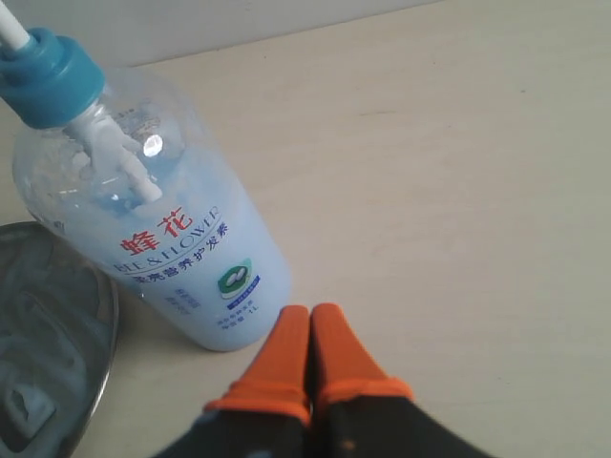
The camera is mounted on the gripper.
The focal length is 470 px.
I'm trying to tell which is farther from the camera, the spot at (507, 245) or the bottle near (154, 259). the spot at (507, 245)
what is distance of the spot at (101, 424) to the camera about 32 cm
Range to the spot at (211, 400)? about 31 cm
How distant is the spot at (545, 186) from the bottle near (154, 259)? about 27 cm
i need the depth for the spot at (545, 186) about 33 cm
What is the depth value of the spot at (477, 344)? about 29 cm
